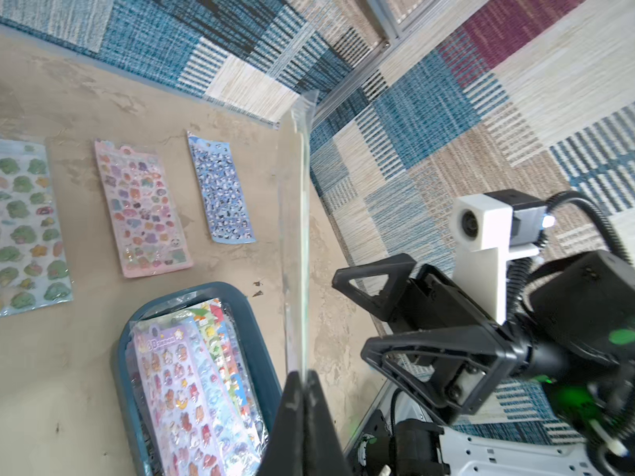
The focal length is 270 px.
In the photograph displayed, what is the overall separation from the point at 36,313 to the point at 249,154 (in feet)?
1.516

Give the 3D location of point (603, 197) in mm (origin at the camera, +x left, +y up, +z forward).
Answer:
(-544, 74, 536)

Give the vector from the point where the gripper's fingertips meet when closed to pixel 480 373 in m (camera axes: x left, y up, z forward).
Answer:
(-0.108, -0.033, 0.081)

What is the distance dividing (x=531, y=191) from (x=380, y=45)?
19.89 inches

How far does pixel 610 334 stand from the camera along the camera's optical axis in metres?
0.200

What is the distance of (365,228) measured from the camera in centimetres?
80.4

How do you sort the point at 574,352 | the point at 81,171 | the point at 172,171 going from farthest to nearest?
the point at 172,171, the point at 81,171, the point at 574,352

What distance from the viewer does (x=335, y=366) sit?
1.771 ft

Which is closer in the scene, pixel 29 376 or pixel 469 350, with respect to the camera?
pixel 469 350

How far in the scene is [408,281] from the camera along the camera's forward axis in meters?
0.259

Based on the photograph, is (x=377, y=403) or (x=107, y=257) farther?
(x=377, y=403)

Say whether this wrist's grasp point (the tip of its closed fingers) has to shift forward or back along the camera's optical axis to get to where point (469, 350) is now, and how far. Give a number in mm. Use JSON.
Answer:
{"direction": "forward", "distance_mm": 80}

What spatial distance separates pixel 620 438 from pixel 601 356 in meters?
0.068

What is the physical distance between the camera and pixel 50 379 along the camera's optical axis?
238mm

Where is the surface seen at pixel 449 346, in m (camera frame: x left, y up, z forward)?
(-0.085, -0.066, 0.179)

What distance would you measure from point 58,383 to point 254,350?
7.94 inches

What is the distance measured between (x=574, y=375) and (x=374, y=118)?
67.9 cm

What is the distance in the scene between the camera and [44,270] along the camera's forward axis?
26.0cm

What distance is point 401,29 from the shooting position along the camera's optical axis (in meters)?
0.671

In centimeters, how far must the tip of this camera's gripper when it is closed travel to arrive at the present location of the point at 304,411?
2.0

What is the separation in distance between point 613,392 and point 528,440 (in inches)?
22.50

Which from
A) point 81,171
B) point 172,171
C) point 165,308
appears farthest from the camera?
point 172,171

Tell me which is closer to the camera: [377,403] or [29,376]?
[29,376]

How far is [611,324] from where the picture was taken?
0.199 metres

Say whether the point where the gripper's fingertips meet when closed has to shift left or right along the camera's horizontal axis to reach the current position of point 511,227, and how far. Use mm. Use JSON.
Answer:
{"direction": "right", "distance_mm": 139}

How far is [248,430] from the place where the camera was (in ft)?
1.088

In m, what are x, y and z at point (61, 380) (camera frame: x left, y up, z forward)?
(0.243, -0.127, 0.243)
